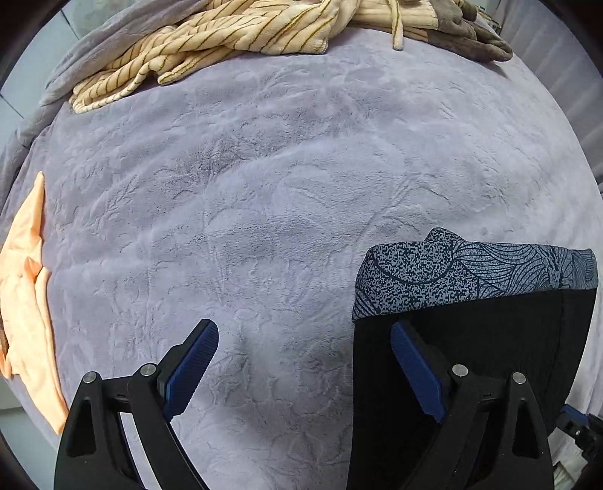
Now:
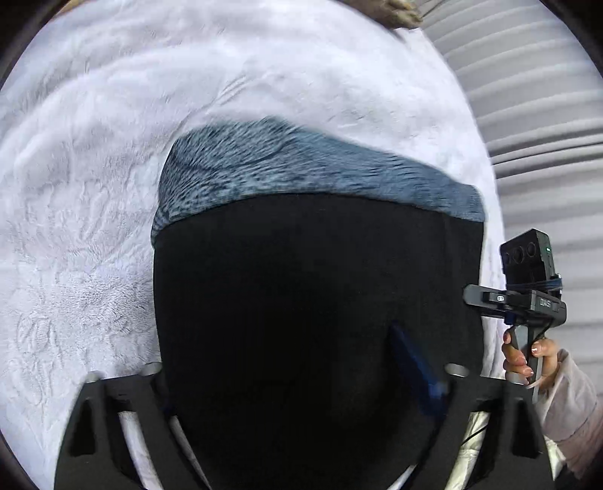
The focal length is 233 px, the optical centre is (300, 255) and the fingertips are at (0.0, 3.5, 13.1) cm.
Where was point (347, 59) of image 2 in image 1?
[475, 134]
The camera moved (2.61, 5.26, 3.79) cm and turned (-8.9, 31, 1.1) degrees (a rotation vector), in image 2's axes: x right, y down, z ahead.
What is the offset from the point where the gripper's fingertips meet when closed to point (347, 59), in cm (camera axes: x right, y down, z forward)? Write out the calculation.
Same point in image 1: (475, 134)
Lens distortion: too large to triangulate
Depth by eye ≈ 18.8 cm
Right of the camera ≈ 5.3 cm
Down from the camera ≈ -22.0 cm
Offset = (right, down, depth) − fingertips = (5.3, -22.0, 18.8) − (0.0, 3.5, 13.1) = (5.3, -25.5, 5.7) cm
Between the fingers? no
